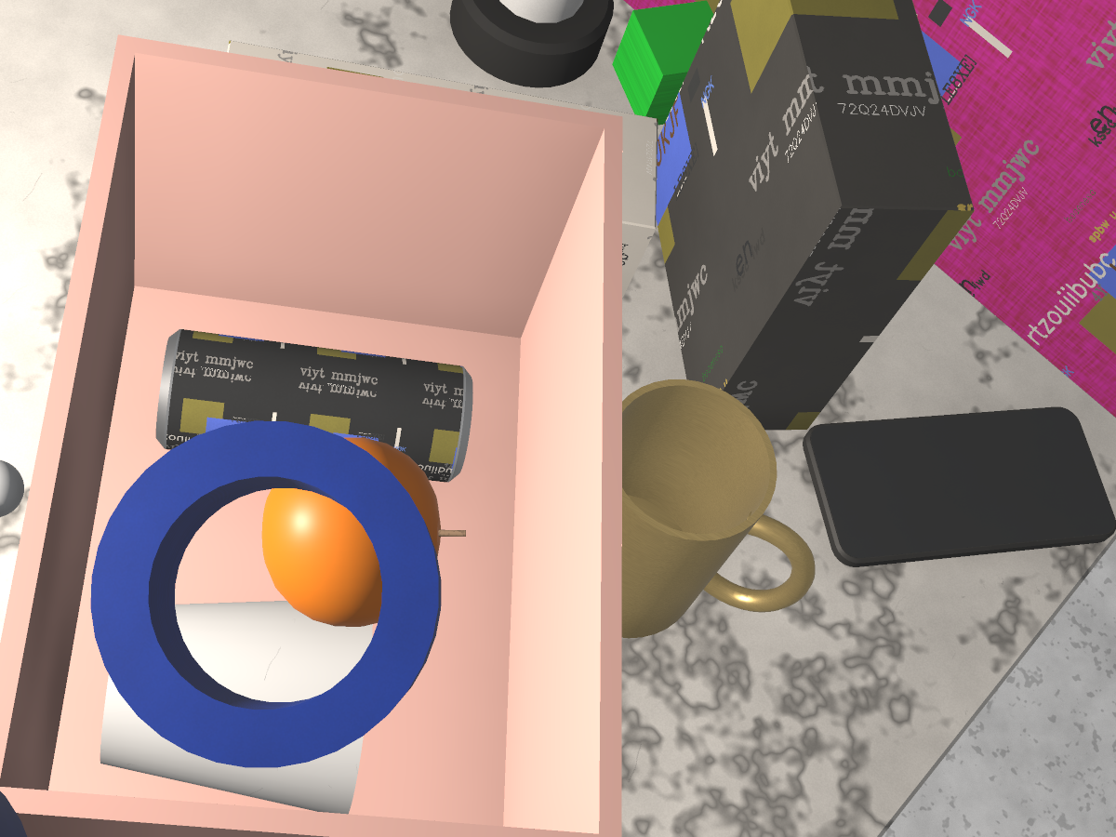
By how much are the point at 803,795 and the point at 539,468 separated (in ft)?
0.616

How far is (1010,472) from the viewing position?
0.828 meters

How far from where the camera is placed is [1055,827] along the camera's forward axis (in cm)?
146.2

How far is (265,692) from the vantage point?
0.614 m

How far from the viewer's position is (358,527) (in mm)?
591

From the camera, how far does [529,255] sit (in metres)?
0.744

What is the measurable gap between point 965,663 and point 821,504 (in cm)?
10.1

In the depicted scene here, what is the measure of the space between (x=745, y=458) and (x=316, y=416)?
0.606 feet

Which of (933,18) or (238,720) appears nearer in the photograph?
(238,720)

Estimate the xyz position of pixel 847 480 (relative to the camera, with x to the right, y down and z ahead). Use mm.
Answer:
(141, 30, 805)

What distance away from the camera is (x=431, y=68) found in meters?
0.878

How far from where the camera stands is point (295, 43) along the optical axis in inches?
34.07

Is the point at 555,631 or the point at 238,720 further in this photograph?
the point at 555,631

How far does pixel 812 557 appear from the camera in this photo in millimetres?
689

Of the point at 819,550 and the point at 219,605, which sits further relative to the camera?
the point at 819,550

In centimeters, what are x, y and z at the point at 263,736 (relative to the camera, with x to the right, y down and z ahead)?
(-9.5, 10.3, 53.3)

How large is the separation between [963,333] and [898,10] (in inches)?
8.90

